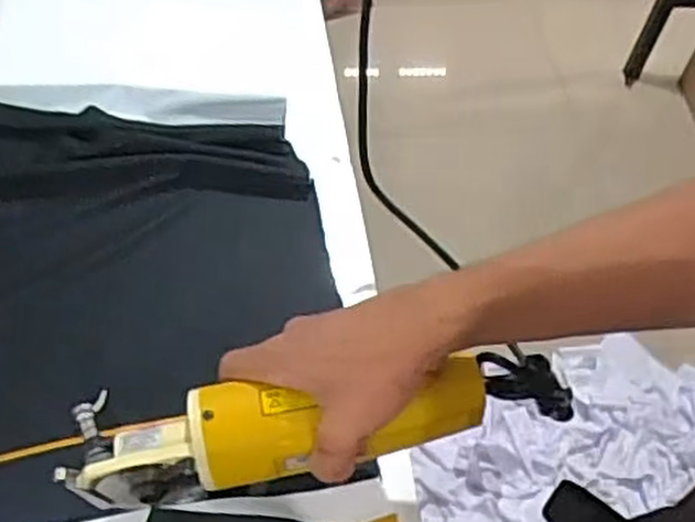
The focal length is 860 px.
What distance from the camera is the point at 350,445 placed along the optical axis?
453 mm

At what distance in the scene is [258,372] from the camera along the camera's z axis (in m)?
0.493

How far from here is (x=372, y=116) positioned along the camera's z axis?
209.3cm

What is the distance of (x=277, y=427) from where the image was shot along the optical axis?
1.565 ft

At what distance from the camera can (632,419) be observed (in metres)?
1.517

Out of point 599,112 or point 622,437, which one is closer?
point 622,437

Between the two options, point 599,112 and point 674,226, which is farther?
point 599,112

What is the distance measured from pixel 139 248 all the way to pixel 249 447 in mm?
247

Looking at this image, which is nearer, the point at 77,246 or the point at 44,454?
the point at 44,454

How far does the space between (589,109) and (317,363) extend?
6.071 feet

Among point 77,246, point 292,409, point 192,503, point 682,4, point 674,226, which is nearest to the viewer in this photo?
point 674,226

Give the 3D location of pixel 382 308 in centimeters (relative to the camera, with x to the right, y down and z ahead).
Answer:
(1.9, 2.6, 46.0)

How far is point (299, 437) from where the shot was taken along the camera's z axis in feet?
1.571

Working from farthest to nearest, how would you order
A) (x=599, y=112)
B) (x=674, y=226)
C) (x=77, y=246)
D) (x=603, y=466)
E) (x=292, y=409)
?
(x=599, y=112), (x=603, y=466), (x=77, y=246), (x=292, y=409), (x=674, y=226)

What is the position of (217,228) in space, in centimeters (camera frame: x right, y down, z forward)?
(-10.3, -2.6, 67.9)

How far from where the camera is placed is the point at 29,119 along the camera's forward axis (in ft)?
2.405

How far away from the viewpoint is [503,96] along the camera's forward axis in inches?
81.08

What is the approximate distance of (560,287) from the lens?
0.439 m

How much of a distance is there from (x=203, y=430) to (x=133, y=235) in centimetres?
23.8

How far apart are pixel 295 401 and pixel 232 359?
5.4cm

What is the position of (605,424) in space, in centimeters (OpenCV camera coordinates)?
(44.1, 28.2, 150.0)

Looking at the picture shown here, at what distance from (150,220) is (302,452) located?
0.269m

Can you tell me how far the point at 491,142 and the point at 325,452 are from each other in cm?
186.1
